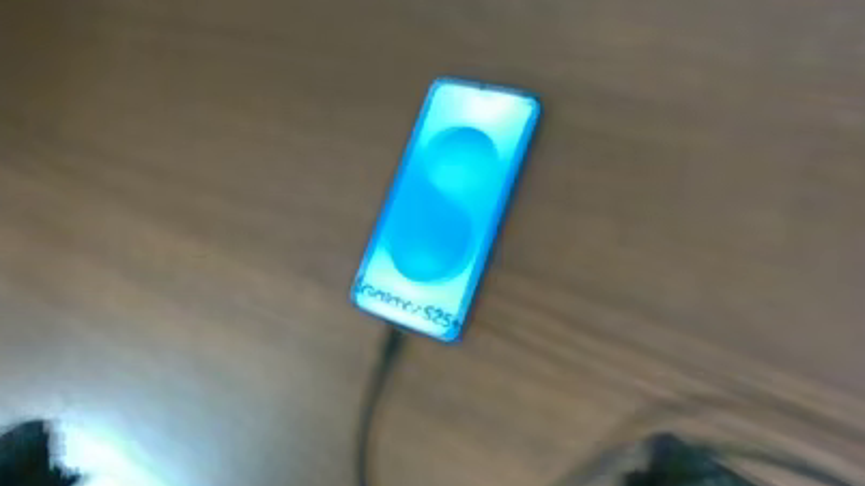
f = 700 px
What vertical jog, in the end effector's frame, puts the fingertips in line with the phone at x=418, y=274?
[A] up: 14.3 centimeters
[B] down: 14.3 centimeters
B
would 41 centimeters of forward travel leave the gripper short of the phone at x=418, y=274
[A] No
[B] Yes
A
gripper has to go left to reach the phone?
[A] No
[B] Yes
A
